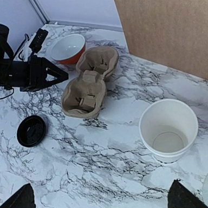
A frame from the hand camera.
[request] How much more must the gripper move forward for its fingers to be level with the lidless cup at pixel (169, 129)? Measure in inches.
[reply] 8.9in.
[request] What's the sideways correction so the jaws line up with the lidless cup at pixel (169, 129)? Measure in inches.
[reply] 5.4in right.
